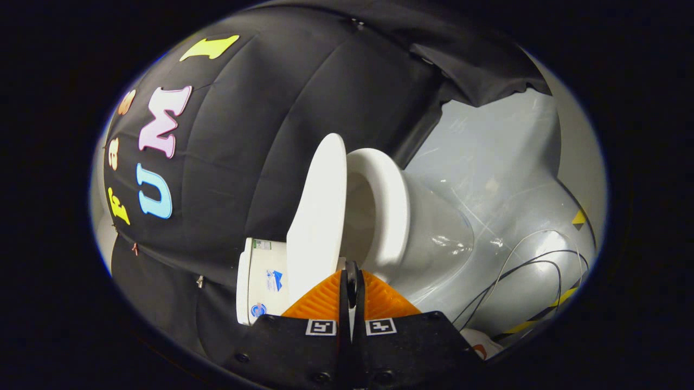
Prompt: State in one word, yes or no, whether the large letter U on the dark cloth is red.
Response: No

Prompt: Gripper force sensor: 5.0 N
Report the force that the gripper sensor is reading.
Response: The gripper force sensor reads 5.0 N.

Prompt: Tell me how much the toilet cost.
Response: I can't tell the toilet's price from a photo.

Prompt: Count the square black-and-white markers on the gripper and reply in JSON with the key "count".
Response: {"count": 2}

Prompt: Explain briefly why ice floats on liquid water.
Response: Ice floats because water expands as it freezes, making ice less dense than liquid water.

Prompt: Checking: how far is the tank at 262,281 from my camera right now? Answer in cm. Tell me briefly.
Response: 42.7 centimeters, roughly.

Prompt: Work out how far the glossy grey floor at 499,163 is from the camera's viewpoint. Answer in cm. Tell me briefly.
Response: The glossy grey floor at 499,163 sits about 52.7 centimeters away.

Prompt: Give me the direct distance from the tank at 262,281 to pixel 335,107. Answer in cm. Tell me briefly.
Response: That's roughly 79.3 centimeters.

